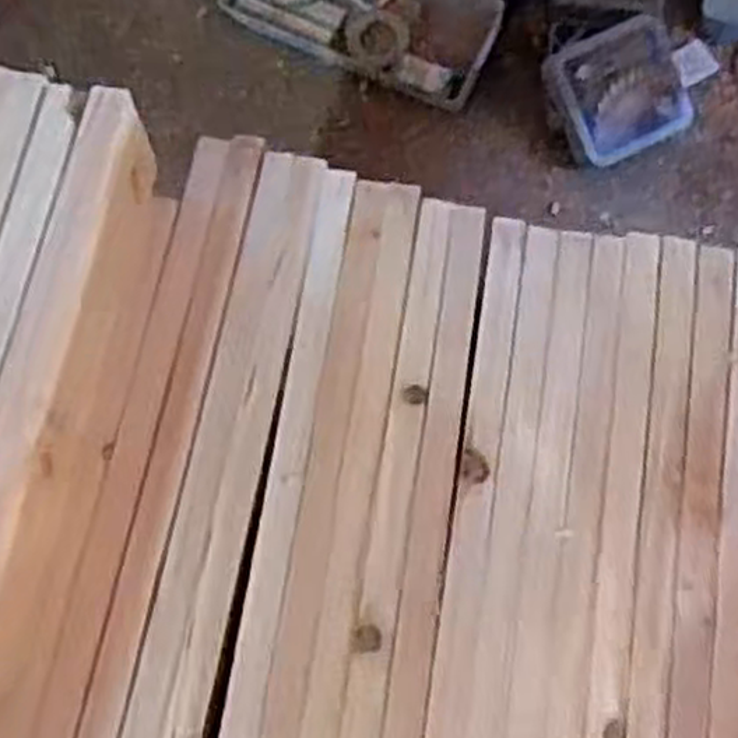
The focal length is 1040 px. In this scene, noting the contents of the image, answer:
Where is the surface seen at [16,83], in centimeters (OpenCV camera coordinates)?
(-17.6, -14.3, 53.2)

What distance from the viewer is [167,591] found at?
0.52 m

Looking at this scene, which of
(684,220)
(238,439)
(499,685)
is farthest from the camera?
(684,220)

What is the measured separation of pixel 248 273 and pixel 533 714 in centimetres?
27.4

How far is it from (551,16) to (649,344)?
949mm

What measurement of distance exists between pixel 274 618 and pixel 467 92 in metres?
0.99

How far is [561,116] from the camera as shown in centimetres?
132.3

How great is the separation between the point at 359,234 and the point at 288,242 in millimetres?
40

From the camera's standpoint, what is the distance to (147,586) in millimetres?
522

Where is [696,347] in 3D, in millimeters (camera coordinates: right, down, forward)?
(174, -12, 543)

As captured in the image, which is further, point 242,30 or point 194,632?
point 242,30

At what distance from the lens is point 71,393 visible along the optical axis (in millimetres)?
551

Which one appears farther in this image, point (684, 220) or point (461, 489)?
point (684, 220)

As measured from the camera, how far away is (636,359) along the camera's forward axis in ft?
1.78

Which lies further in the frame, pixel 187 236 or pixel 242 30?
pixel 242 30

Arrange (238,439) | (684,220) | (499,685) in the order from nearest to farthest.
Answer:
1. (499,685)
2. (238,439)
3. (684,220)

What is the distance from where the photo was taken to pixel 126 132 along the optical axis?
544mm

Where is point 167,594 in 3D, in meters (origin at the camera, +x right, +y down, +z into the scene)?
(-0.099, 0.111, 0.520)

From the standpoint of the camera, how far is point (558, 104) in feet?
4.30

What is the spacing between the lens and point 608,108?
129.2cm

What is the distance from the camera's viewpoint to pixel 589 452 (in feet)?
1.73

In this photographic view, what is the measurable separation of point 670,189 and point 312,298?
88.4 centimetres

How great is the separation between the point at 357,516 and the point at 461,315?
0.12 m
